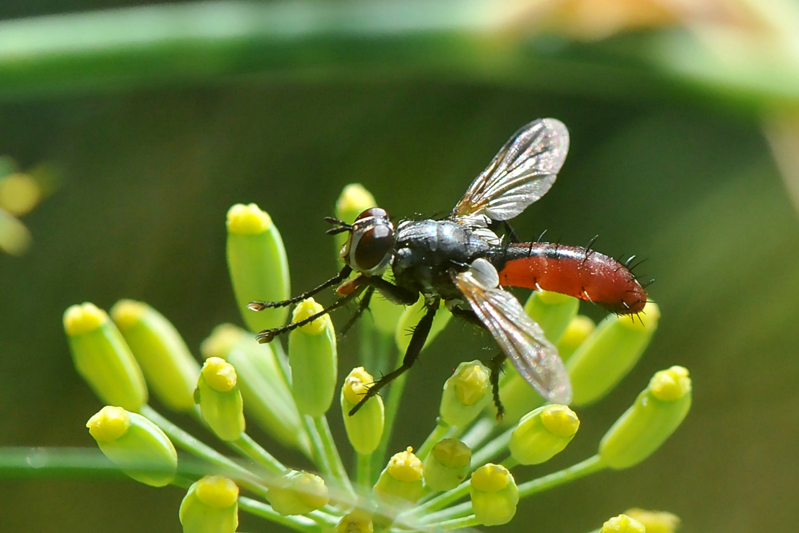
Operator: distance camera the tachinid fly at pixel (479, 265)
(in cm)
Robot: ~4.3 centimeters
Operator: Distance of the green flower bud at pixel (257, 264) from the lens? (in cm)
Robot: ~4.1 centimeters
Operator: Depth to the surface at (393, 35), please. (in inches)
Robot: ~1.9 inches
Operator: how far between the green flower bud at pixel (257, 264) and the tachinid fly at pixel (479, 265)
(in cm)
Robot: ~0.8 centimeters
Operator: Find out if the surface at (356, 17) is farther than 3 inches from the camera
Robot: No
